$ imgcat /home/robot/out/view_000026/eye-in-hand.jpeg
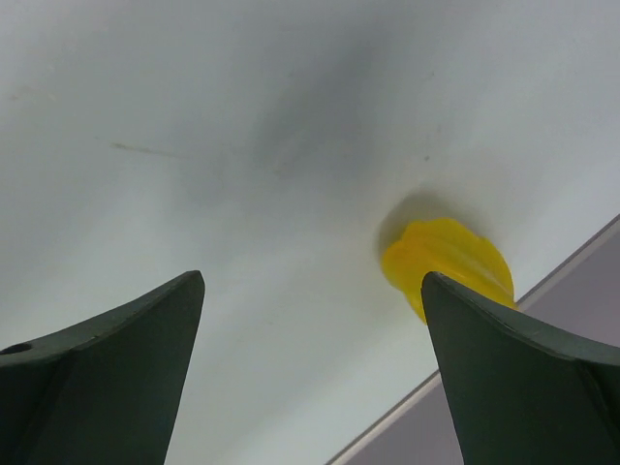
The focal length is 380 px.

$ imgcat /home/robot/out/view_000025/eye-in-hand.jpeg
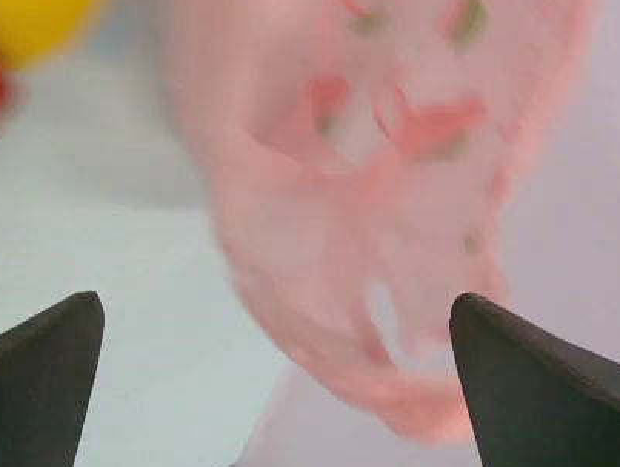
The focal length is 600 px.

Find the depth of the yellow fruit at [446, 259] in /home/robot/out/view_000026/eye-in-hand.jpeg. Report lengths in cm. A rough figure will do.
23
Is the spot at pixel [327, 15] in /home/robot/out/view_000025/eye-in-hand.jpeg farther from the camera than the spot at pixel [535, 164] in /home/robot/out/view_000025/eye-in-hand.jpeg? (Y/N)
N
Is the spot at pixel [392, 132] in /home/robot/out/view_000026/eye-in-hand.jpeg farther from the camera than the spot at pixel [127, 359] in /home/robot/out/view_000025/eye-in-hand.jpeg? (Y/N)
N
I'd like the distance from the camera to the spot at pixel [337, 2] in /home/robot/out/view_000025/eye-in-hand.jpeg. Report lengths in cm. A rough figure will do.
44
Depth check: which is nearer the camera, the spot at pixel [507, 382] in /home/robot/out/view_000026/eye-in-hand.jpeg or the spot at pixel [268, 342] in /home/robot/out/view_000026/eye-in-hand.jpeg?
spot at pixel [507, 382] in /home/robot/out/view_000026/eye-in-hand.jpeg
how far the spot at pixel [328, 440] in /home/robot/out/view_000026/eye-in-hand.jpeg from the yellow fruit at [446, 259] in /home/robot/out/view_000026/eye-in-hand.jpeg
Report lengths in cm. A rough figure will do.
19
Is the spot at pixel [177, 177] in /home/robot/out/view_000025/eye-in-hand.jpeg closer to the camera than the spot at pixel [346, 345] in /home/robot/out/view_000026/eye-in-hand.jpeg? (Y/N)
N
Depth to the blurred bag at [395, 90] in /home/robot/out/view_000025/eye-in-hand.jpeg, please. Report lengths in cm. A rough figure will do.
44
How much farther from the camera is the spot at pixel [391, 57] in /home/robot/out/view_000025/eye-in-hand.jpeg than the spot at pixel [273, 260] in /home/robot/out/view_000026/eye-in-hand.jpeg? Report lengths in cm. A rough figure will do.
22
